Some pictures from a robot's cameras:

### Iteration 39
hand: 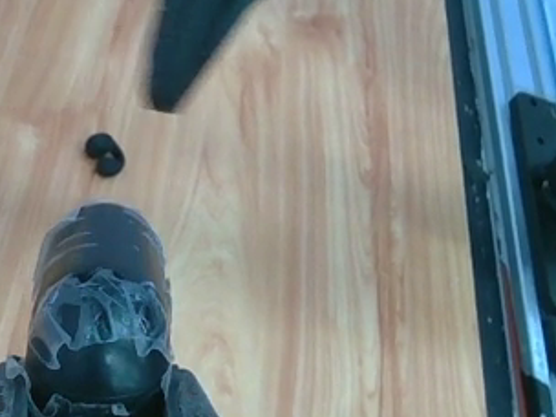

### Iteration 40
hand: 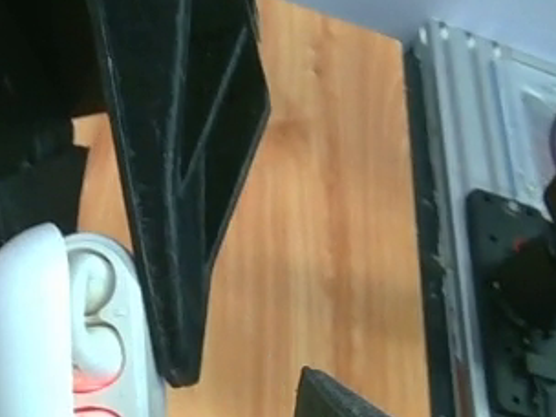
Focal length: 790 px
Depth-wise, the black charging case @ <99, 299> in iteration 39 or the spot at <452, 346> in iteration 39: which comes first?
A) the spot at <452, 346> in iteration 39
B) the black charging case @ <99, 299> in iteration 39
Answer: B) the black charging case @ <99, 299> in iteration 39
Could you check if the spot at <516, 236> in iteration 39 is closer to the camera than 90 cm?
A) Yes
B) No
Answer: A) Yes
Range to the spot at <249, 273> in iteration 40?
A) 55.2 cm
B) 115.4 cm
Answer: A) 55.2 cm
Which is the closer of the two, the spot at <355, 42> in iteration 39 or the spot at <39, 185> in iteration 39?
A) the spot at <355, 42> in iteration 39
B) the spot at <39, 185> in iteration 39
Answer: B) the spot at <39, 185> in iteration 39
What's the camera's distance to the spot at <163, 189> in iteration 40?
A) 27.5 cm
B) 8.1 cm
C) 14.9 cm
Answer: C) 14.9 cm
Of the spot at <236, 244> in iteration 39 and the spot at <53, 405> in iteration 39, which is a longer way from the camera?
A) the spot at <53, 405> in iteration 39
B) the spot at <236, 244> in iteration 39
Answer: B) the spot at <236, 244> in iteration 39
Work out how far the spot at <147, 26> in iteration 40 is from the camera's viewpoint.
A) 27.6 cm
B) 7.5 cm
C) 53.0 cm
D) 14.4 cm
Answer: D) 14.4 cm
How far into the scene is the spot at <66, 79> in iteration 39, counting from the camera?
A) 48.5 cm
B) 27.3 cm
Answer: A) 48.5 cm
